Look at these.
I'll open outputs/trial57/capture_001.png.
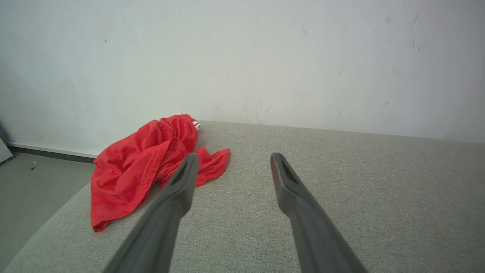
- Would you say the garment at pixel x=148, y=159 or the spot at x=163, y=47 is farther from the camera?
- The spot at x=163, y=47 is further.
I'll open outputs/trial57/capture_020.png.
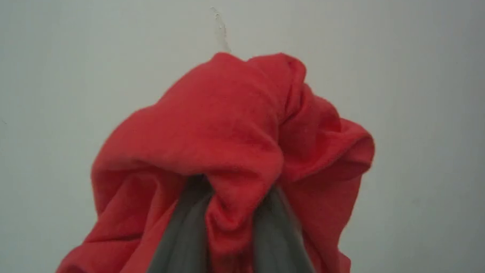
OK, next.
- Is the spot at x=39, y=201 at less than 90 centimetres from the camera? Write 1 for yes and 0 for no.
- 1
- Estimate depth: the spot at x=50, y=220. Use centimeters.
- Looks like 39.5 centimetres.
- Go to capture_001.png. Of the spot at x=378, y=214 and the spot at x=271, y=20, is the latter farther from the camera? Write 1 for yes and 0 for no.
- 1
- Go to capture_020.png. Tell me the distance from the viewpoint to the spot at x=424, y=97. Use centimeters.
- Depth: 54.4 centimetres.
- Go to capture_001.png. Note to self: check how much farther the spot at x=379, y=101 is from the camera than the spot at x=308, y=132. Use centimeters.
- Close to 9.3 centimetres.
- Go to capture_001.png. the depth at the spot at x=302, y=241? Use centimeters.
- The depth is 6.3 centimetres.
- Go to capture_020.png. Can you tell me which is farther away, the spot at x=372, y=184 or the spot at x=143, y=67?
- That would be the spot at x=372, y=184.
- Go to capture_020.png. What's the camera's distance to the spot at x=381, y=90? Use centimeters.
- The depth is 52.5 centimetres.
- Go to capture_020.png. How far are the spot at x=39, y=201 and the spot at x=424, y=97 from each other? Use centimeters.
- Around 72.0 centimetres.
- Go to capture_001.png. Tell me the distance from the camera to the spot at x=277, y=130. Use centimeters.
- About 46.8 centimetres.
